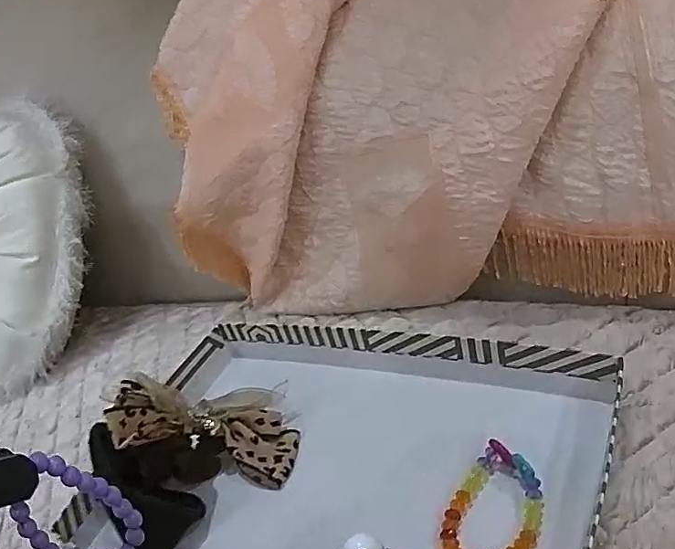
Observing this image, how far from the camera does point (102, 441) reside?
33.8 centimetres

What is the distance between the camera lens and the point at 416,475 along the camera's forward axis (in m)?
0.317

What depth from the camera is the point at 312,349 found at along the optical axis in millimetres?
438

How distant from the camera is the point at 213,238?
53.1 centimetres

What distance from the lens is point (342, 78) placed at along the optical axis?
440mm

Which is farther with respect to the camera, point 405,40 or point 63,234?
point 63,234

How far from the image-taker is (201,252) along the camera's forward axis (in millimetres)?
538

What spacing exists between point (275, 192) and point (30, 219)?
0.295m

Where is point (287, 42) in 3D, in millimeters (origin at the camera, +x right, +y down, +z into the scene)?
(-41, -195, 439)

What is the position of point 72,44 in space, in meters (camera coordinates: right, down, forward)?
(-0.308, -0.297, 0.588)

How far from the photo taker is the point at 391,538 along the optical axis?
284 millimetres

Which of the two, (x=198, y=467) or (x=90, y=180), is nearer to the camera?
(x=198, y=467)

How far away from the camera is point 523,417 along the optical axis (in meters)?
0.331

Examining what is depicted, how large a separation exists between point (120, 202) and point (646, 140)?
558mm

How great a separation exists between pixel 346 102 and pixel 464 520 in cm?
32.2

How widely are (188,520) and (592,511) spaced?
24.3 cm

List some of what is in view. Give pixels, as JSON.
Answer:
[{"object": "purple round-bead bracelet", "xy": [81, 513]}]

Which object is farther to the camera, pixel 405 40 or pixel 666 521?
pixel 405 40
